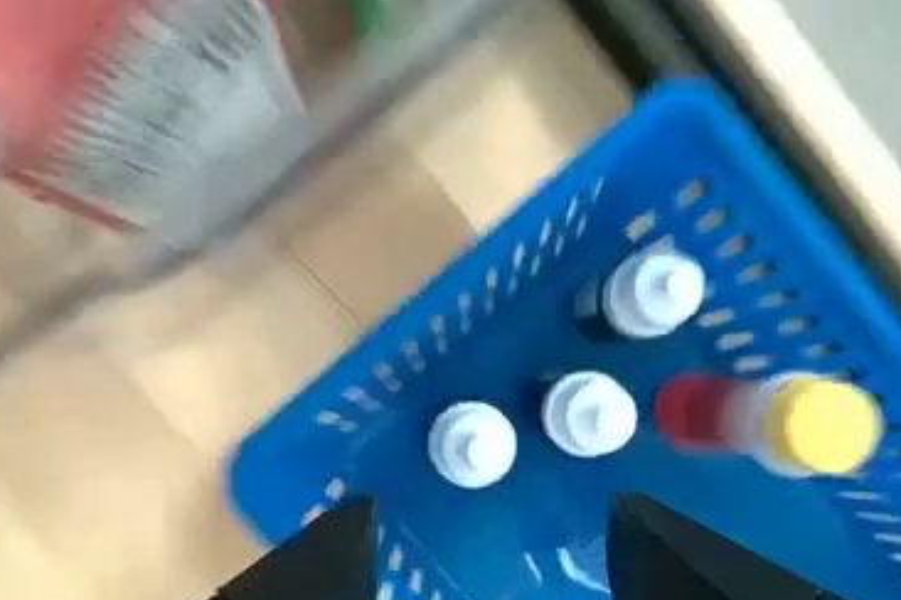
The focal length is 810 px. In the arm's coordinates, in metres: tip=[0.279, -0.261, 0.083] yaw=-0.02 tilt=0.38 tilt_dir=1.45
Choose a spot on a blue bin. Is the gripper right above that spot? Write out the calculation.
Blue bin: at (464, 574)
Where the gripper would land: (465, 485)
Offset right in the picture ≈ -0.001 m
Offset up in the picture ≈ -0.022 m
Picture right, in the arm's axes = (cos(yaw), sin(yaw)) = (cos(-0.02), sin(-0.02)) = (1.000, -0.020)
Picture up, in the arm's axes = (-sin(yaw), cos(yaw)) = (0.020, 1.000)
Move = offset right × picture right + offset up × picture up = -0.001 × (1.000, -0.020) + (-0.022) × (0.020, 1.000) = (-0.001, -0.022) m
New position = tip + move = (0.279, -0.261) + (-0.001, -0.022) = (0.278, -0.283) m
Distance to move = √((-0.001)² + (-0.022)²) = 0.022 m
Lined up (within 0.02 m)? 0.022 ≥ 0.02, so no
